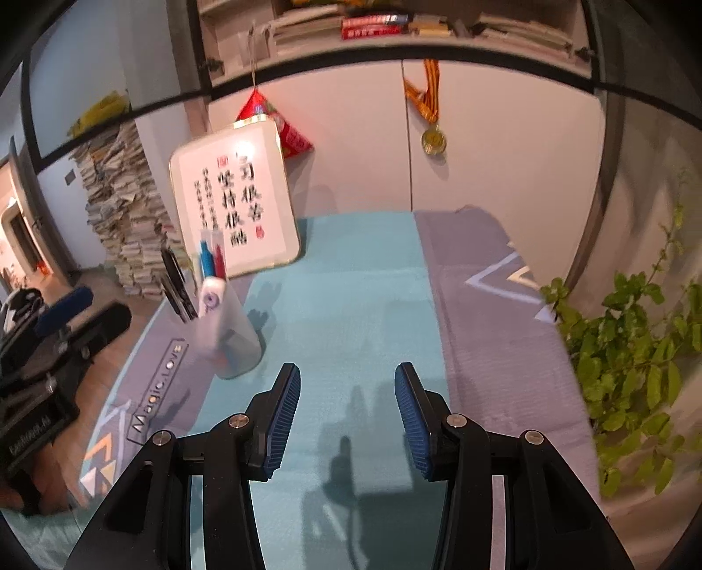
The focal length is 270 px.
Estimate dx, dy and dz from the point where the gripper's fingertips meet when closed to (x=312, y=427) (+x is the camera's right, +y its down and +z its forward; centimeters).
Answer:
(-3.4, 7.9, 9.5)

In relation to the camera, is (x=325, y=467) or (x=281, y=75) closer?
(x=325, y=467)

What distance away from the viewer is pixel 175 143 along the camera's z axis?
54.9 cm

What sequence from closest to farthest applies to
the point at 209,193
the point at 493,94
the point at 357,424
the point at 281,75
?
1. the point at 357,424
2. the point at 209,193
3. the point at 493,94
4. the point at 281,75

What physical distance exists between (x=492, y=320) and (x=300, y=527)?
0.287 metres

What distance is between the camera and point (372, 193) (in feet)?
2.150

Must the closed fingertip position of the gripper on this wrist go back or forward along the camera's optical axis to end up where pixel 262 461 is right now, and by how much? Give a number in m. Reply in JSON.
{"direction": "back", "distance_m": 0.066}

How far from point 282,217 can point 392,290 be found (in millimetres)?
198

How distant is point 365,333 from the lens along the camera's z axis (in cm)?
29.6

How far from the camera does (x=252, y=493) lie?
0.178m

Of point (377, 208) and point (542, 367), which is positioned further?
point (377, 208)

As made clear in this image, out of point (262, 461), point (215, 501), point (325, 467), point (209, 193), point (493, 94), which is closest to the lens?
point (215, 501)

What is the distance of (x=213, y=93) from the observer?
515mm

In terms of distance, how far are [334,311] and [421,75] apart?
1.766 ft

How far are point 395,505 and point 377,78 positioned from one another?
0.706m

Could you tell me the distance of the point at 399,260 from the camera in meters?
0.382

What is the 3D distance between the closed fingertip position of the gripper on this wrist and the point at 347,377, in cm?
13.6

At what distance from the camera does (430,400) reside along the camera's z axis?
88 millimetres

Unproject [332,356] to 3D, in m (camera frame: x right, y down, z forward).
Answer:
(-0.017, 0.060, 0.280)

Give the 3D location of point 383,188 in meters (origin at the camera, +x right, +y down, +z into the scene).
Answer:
(0.088, -0.280, 0.639)

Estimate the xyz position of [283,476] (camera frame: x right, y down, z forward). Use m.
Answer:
(-0.056, 0.151, 0.190)

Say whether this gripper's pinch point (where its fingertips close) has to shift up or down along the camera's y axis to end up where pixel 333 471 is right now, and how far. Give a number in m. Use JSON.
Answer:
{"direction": "down", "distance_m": 0.106}

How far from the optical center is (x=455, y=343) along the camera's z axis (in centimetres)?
26.9

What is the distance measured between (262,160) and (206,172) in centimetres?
9.6

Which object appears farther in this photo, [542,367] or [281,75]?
[281,75]

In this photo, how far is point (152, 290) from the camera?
1.238 metres

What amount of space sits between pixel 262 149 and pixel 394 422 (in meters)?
0.402
